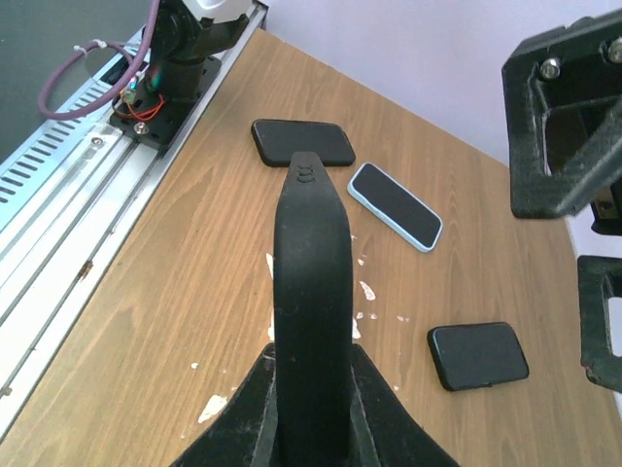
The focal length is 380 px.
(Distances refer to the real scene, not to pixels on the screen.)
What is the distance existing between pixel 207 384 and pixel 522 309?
47.4 cm

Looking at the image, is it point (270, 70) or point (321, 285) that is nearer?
point (321, 285)

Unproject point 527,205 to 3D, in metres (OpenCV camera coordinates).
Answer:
(0.066, -0.009, 0.117)

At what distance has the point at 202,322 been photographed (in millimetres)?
363

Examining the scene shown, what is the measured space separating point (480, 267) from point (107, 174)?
1.705 feet

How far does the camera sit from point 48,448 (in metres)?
0.272

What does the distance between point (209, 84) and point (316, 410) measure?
541 millimetres

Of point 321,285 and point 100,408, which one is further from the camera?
point 100,408

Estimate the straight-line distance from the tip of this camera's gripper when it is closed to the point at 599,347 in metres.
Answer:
0.142

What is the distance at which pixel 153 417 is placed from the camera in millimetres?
307

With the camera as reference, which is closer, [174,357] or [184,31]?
[174,357]

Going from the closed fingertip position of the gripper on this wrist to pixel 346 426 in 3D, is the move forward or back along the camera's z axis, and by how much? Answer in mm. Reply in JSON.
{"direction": "back", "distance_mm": 35}

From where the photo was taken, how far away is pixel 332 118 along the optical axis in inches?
24.08

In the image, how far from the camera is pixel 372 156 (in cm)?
60.5

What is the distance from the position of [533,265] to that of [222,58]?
1.993 feet

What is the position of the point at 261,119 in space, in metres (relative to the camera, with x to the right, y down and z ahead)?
(-0.070, -0.159, 0.523)

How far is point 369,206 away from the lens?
1.740 ft

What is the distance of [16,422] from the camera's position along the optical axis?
10.68 inches

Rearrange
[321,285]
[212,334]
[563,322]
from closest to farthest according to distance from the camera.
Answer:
[321,285] < [212,334] < [563,322]

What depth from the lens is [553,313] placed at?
0.599 metres

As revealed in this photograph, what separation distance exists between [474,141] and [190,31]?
2.090ft

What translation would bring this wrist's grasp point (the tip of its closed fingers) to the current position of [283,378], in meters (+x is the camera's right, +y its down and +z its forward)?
(-0.005, -0.010, -0.035)

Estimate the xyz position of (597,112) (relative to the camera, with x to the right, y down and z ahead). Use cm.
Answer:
(11.3, -4.9, 14.9)

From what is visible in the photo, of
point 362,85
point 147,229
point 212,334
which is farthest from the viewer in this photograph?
point 362,85

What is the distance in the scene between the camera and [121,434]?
0.293m

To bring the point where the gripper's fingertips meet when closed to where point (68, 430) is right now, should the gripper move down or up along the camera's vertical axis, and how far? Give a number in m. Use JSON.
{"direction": "down", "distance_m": 0.113}

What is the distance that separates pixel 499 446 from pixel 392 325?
181 mm
